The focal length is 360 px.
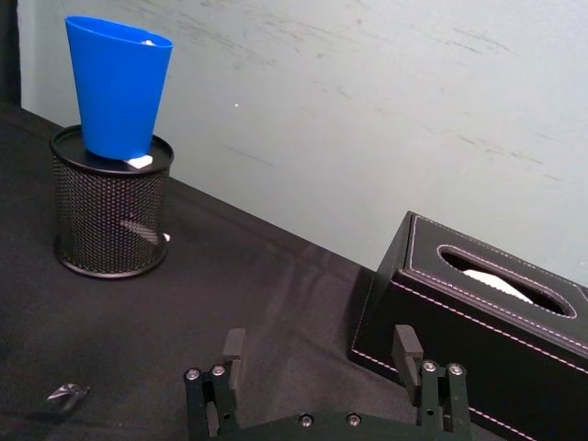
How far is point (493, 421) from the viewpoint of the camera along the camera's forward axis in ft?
0.91

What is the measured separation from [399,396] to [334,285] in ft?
0.41

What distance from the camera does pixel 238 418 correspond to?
22.4 cm

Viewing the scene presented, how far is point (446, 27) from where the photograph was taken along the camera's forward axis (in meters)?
0.56

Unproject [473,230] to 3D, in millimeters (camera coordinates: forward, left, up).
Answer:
(670, -336, -17)

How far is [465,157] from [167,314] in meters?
0.56

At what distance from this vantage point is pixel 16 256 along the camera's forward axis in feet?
0.92

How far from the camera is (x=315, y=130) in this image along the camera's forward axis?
69.0 centimetres

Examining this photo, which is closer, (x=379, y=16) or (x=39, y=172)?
(x=39, y=172)

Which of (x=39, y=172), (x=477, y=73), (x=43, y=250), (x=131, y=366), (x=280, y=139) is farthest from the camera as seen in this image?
(x=280, y=139)

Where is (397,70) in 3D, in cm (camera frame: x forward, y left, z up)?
(60.8, -17.6, 25.5)

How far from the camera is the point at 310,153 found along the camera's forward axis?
711 millimetres

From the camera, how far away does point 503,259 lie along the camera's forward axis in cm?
32.7

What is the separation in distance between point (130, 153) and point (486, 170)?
1.916ft

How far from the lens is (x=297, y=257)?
396mm

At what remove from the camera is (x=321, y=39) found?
626 mm

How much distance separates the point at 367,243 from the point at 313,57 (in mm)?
374

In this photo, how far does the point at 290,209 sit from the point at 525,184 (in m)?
0.43

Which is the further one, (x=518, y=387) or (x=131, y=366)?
(x=518, y=387)

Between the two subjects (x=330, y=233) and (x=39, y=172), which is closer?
(x=39, y=172)

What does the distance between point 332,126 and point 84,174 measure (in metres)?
0.51

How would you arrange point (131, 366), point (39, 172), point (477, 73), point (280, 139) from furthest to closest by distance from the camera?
point (280, 139) → point (477, 73) → point (39, 172) → point (131, 366)

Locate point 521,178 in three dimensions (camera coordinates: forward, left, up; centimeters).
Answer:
(61.3, -39.0, 7.3)
